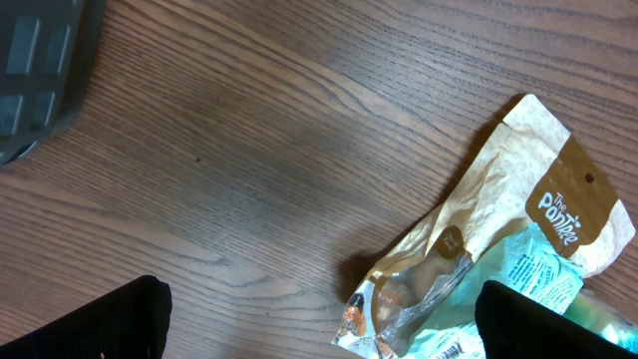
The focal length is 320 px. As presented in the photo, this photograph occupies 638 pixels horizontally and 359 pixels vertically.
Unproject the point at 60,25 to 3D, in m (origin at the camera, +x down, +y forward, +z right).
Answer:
(-0.084, 0.173, -0.140)

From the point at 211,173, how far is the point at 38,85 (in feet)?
0.35

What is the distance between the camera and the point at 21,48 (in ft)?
0.51

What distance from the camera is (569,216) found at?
217 mm

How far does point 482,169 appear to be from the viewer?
218 millimetres

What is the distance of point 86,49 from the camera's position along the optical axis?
8.06 inches

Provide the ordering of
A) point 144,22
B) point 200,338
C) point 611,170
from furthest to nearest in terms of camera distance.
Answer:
point 200,338 > point 611,170 > point 144,22

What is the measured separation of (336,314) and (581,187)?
205 mm

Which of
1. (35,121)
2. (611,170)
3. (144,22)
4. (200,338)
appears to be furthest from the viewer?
(200,338)

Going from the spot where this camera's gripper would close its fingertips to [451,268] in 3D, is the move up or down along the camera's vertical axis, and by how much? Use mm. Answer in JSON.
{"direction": "down", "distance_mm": 25}

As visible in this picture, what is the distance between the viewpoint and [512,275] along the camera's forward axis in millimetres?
199

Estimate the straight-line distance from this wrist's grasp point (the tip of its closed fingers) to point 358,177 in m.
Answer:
0.15

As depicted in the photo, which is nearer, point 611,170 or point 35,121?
point 35,121

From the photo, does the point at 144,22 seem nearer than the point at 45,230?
Yes

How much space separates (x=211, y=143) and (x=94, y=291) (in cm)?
16.5

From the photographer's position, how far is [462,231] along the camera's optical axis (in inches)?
8.39

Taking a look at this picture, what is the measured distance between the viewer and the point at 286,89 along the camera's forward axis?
22.0cm

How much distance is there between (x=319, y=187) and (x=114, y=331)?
175mm

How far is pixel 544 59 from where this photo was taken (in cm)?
21.6

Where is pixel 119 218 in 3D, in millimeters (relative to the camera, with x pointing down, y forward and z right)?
(29, 246, -154)

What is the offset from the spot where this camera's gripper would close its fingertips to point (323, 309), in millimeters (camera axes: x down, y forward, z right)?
(74, 174, 4)

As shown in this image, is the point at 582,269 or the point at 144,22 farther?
the point at 582,269

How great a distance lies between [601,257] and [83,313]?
0.31 m

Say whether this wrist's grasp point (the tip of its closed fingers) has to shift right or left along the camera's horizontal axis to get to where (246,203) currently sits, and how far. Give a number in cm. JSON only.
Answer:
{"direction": "left", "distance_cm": 5.4}

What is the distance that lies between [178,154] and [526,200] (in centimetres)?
23.8

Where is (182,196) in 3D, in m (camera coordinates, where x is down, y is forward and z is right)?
(0.012, 0.241, -0.102)

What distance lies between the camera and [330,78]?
0.716ft
